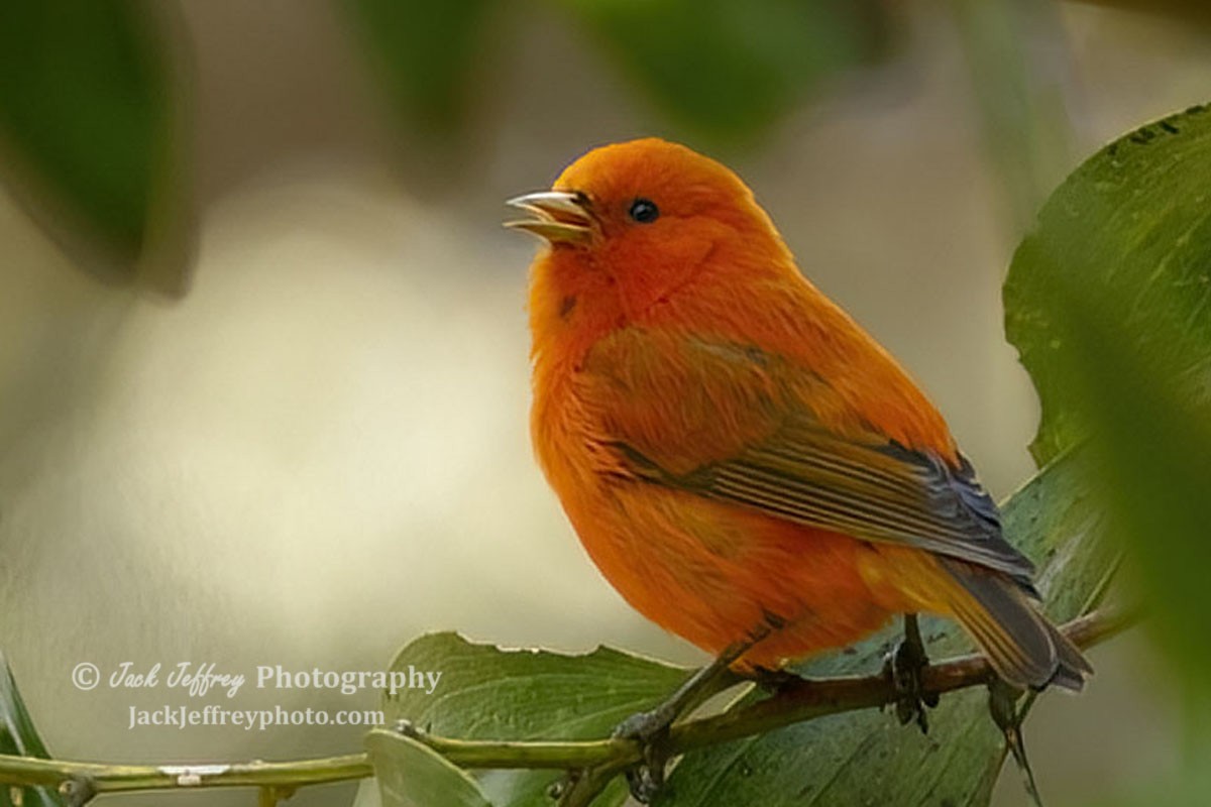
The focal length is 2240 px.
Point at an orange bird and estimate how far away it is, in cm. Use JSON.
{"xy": [747, 430], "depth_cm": 27.8}
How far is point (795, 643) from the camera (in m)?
0.281
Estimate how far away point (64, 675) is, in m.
0.295
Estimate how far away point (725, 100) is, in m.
0.165
